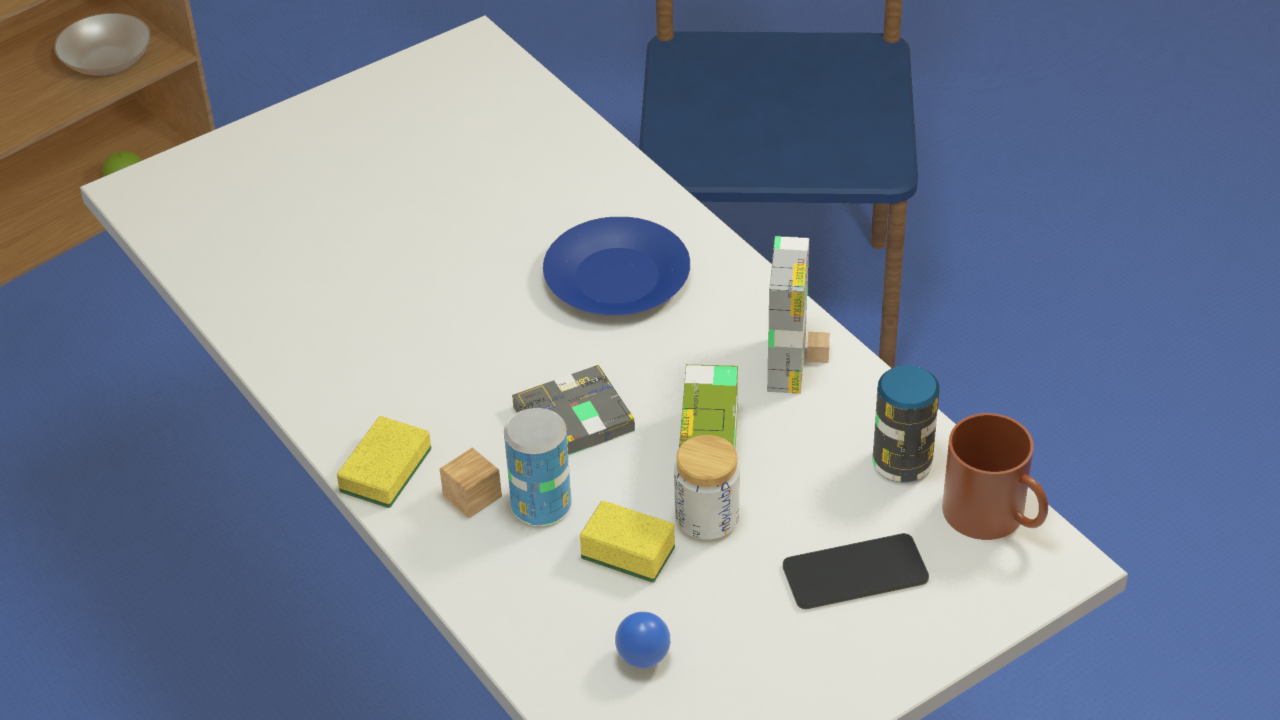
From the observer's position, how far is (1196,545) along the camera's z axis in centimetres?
350.2

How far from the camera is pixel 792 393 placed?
2.524m

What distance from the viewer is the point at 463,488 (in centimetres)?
237.1

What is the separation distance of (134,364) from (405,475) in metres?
1.569

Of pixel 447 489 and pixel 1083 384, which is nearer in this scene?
pixel 447 489

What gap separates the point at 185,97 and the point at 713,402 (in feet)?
6.826

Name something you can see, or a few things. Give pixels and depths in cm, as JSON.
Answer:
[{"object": "can", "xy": [538, 466], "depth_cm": 232.0}]

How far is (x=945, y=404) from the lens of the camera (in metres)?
3.739

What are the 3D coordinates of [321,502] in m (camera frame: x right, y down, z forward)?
(-0.520, 0.233, 3.617)

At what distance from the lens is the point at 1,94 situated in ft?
13.082

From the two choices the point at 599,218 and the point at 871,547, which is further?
the point at 599,218

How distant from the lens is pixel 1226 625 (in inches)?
133.29

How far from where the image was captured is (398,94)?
294.4 centimetres

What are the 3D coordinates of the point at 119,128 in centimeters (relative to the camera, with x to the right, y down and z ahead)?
(-101.6, -45.2, 432.6)

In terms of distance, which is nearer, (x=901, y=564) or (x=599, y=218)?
(x=901, y=564)

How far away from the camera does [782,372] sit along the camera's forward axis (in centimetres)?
250.2

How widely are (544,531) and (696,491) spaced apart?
183 mm

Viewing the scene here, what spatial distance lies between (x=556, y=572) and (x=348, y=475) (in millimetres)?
258
